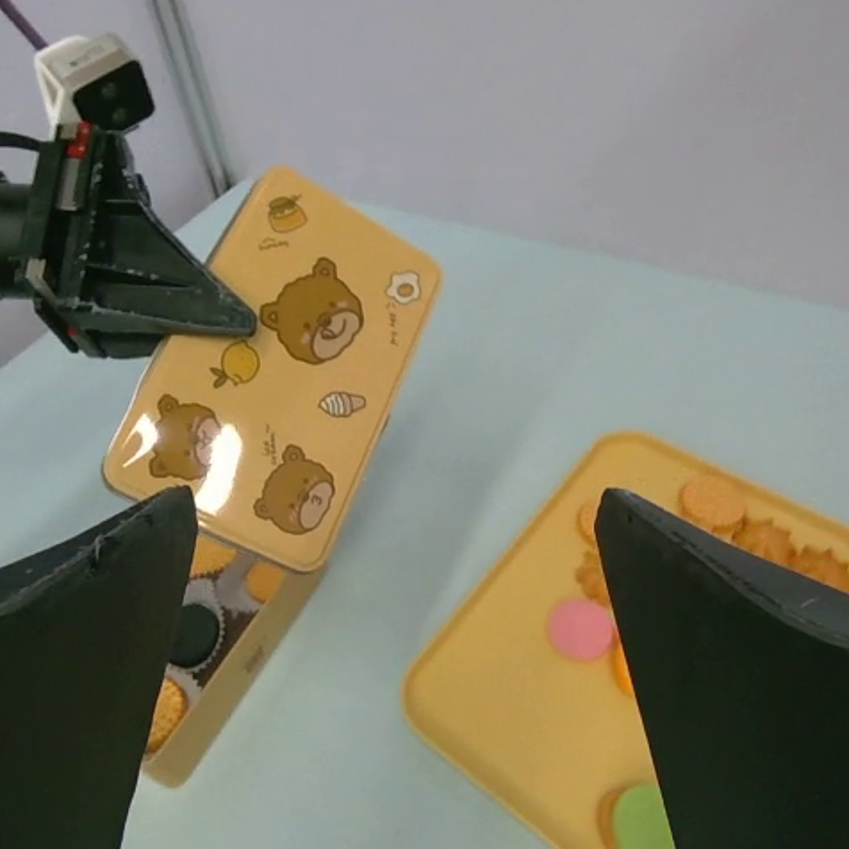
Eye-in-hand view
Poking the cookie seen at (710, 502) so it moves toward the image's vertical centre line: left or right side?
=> right
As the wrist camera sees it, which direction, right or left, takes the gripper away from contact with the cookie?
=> left
